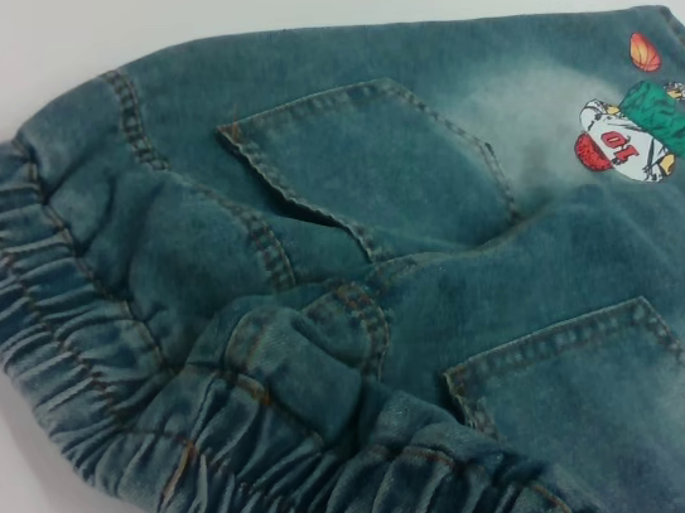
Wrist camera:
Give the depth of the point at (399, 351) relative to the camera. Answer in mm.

282

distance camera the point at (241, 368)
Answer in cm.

23.9

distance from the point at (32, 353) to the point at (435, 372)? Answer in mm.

141

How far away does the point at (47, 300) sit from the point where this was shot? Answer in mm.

243

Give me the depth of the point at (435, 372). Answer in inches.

11.3

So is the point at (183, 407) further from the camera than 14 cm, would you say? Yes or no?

Yes.

